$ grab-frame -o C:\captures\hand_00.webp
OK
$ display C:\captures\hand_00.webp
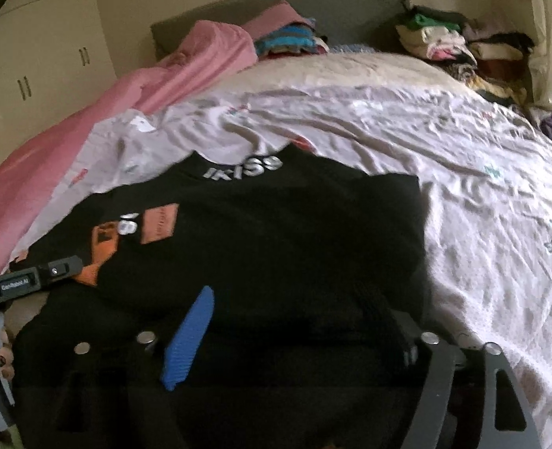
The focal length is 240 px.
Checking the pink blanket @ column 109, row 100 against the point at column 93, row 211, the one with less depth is the point at column 93, row 211.
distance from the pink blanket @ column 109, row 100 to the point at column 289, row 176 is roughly 745 mm
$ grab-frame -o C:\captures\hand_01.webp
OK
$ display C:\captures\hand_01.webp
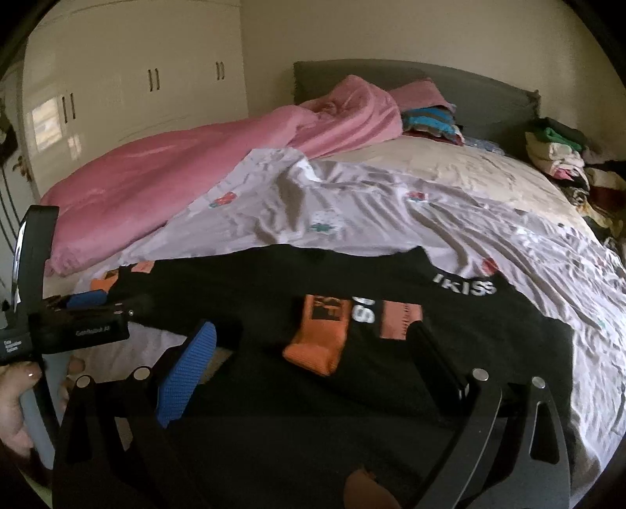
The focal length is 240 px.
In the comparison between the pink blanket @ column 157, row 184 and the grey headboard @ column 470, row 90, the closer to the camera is the pink blanket.
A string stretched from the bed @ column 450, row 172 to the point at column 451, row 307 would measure 679 mm.
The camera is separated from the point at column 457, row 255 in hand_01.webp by 321 mm.
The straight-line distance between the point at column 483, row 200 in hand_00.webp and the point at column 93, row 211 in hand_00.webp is 490 mm.
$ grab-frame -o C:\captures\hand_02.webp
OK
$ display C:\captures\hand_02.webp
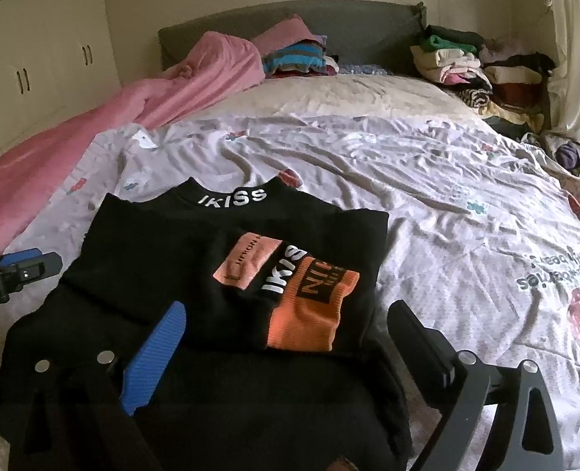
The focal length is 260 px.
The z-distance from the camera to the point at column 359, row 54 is 1453 mm.
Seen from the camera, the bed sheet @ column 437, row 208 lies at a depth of 309 mm.
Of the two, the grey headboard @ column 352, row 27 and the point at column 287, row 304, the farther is the grey headboard @ column 352, row 27.
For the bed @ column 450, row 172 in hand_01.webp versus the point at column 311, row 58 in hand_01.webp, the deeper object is the point at column 311, row 58 in hand_01.webp.
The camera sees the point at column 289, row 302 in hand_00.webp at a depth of 151 mm.
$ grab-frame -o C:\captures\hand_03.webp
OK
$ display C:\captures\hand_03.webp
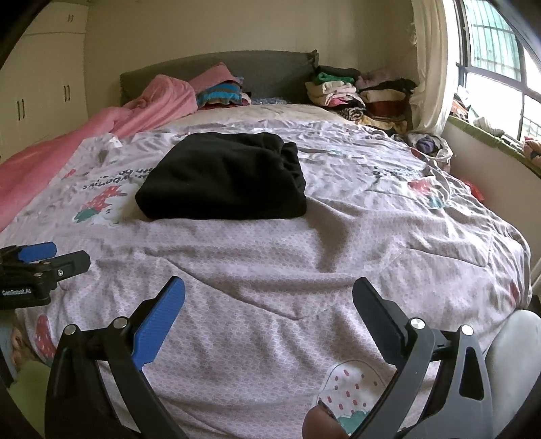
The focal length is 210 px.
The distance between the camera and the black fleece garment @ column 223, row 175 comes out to 226 mm.
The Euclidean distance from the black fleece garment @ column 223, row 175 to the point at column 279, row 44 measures 2318 mm.
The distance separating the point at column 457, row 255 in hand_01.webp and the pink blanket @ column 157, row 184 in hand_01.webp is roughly 612 mm.
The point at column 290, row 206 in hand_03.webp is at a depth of 222 mm.
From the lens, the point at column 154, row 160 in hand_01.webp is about 531 mm away.
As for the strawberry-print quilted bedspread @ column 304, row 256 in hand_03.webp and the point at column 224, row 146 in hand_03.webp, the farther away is the point at column 224, row 146 in hand_03.webp.
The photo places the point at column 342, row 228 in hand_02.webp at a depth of 258 mm.
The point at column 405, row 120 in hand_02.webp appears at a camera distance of 524 mm.
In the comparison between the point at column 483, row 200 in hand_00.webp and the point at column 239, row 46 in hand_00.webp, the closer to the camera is the point at column 483, row 200 in hand_00.webp.
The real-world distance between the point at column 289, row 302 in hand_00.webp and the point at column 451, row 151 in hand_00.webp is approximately 316 mm.
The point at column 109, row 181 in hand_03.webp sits 331 mm from the camera.
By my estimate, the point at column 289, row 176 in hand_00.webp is 246 mm from the camera.
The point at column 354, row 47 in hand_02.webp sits 1429 mm from the camera.
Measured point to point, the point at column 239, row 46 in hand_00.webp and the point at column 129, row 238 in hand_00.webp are 1302 mm apart.
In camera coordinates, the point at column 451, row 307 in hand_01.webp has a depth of 232 mm.
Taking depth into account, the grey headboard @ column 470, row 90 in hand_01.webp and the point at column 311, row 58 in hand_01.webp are 1426 mm apart.
